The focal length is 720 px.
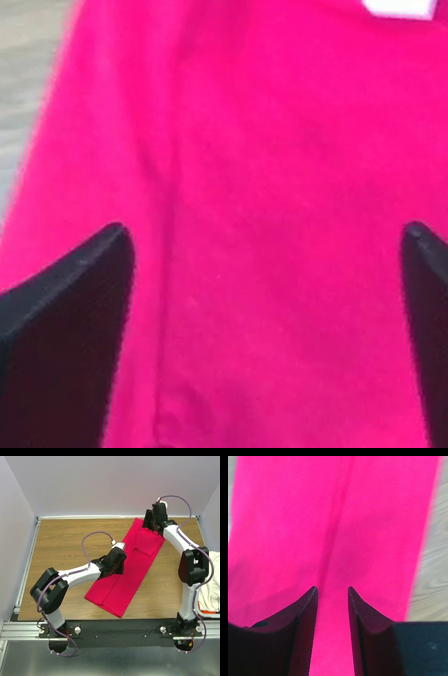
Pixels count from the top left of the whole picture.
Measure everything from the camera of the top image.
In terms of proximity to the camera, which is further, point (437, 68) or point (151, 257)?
point (151, 257)

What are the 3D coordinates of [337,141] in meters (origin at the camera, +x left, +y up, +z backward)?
(-0.043, 0.031, -0.266)

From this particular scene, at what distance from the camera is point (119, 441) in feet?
0.983

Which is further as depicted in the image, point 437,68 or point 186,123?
point 186,123

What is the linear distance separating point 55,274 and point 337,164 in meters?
0.166

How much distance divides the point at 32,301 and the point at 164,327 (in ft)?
0.614

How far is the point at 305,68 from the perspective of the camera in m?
0.266

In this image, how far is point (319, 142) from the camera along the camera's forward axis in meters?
0.268

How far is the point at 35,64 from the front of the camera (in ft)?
0.995

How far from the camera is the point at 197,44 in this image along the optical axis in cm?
27.6

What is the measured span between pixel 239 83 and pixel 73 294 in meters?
0.171

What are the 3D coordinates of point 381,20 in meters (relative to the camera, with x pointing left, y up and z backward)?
(-0.059, 0.076, -0.258)

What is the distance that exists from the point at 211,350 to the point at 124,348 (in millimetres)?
37

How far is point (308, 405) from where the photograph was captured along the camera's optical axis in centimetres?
27.8

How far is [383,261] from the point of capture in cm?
26.7

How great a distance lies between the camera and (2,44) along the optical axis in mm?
307

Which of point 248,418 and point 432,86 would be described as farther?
point 248,418
